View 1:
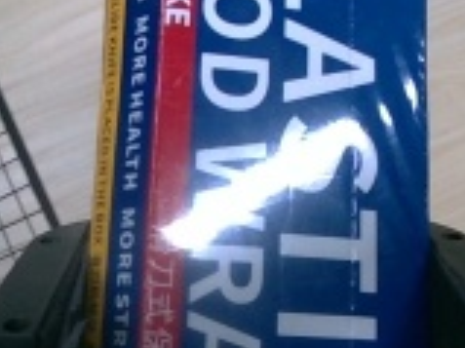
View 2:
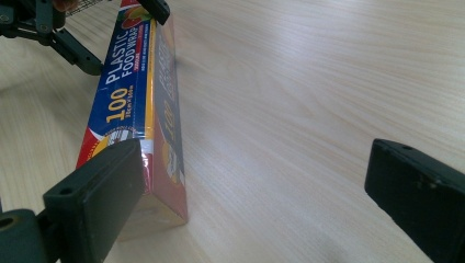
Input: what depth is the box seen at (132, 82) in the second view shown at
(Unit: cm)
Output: 18.5
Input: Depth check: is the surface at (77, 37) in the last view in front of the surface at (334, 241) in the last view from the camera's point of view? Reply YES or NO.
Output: NO
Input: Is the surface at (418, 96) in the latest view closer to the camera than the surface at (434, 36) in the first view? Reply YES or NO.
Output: YES
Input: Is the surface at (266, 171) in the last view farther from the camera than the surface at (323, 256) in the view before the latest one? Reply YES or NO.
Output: YES
